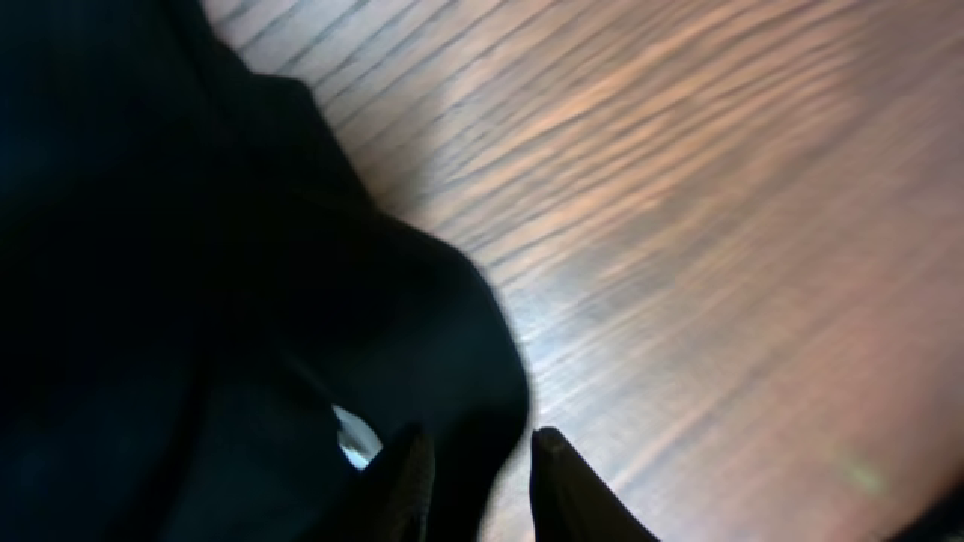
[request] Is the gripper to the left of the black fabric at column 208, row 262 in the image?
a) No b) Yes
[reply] a)
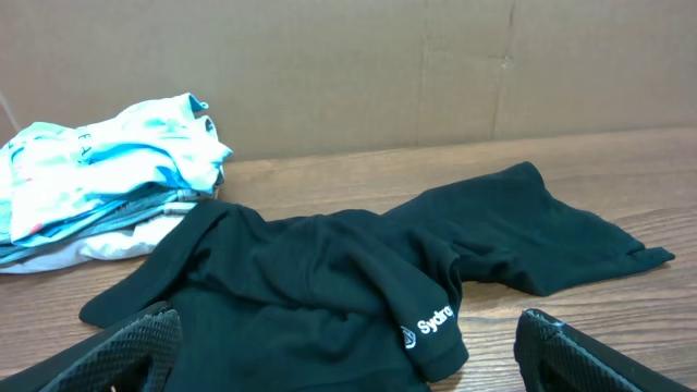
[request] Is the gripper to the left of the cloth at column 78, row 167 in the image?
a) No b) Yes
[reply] a)
